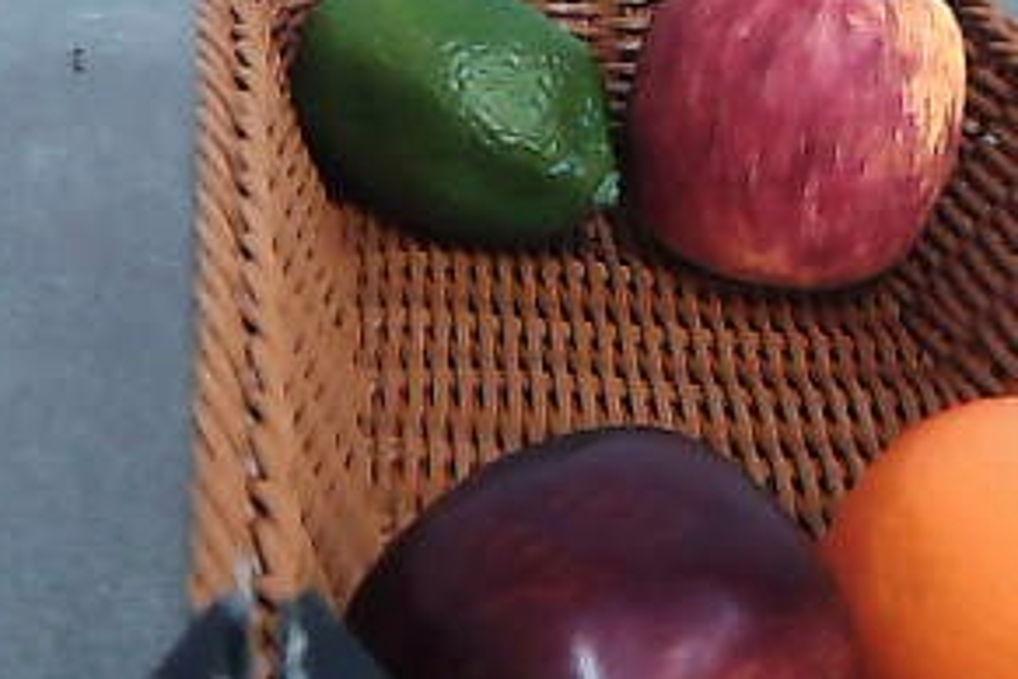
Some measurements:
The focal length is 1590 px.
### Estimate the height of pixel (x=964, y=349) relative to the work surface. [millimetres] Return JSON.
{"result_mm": 19}

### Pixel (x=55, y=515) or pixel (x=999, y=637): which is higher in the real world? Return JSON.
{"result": "pixel (x=999, y=637)"}

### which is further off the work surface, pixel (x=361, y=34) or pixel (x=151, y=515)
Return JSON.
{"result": "pixel (x=361, y=34)"}

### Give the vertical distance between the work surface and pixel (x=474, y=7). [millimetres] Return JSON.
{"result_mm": 66}

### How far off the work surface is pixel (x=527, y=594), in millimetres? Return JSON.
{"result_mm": 68}

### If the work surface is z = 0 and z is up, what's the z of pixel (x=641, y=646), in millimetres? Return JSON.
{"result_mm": 68}

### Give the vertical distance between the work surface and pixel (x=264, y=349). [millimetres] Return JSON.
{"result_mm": 67}

